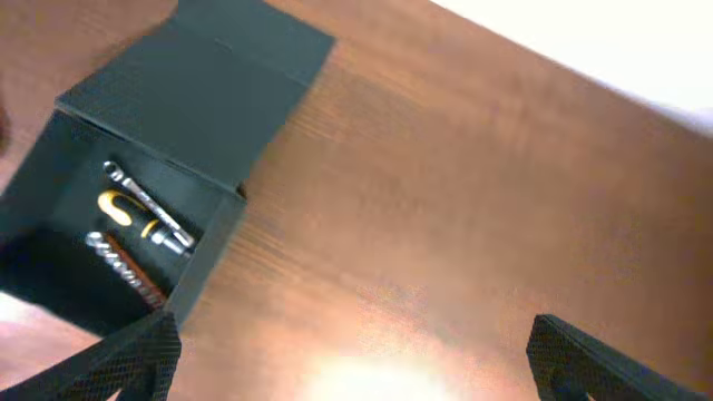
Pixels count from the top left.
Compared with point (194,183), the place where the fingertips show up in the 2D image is lower.
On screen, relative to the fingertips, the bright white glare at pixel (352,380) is lower.
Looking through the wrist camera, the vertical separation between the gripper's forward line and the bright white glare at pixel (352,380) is 31.2 cm down.
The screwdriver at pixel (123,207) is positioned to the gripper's left.
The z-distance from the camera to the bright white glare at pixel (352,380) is 43.8 cm.
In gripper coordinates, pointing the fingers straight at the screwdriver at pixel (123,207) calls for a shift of 26.2 cm left and 10.6 cm down.
